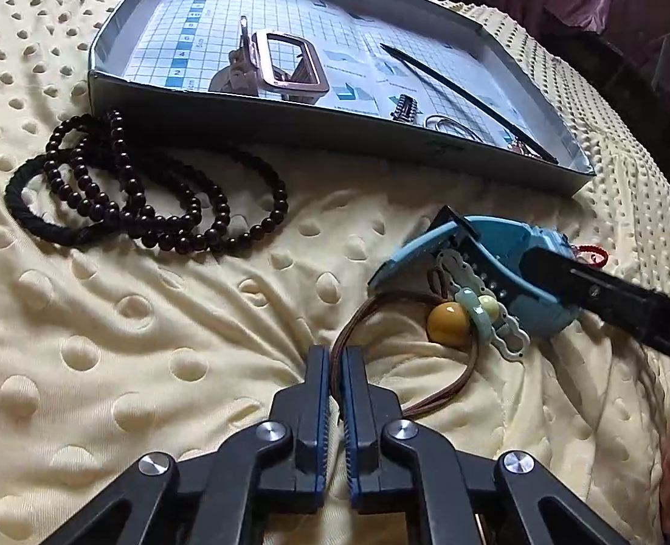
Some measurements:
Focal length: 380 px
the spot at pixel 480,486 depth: 65 mm
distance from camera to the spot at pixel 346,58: 244 mm
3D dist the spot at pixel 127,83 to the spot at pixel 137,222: 66 mm
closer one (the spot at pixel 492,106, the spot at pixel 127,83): The spot at pixel 127,83
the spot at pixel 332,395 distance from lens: 104 mm
